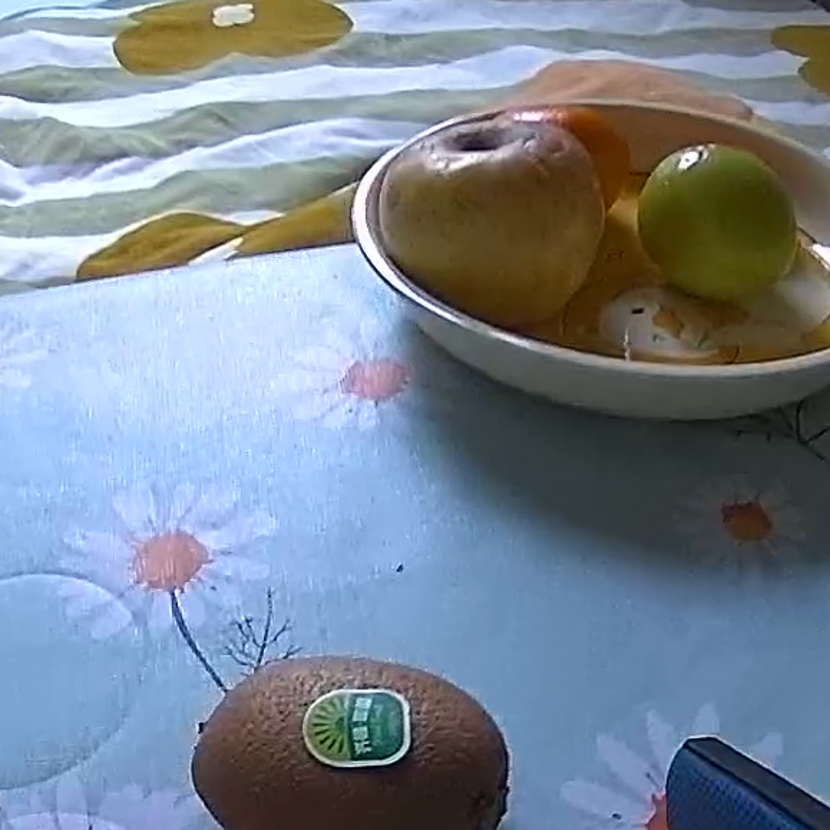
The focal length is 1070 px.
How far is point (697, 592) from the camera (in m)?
0.270
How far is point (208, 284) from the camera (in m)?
0.396
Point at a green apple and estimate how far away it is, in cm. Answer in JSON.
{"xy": [716, 212], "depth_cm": 32.5}
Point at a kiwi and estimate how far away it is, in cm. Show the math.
Pixel: (349, 769)
Edge pixels: (196, 742), (505, 794)
Span in the image = √((505 - 196)² + (794 - 742)²) = 313 px
Actual span ≈ 6.3 cm
Distance from the camera = focal length · actual span / span in the image = 1070 · 6.3 / 313 = 21.5 cm
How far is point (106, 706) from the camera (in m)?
0.258
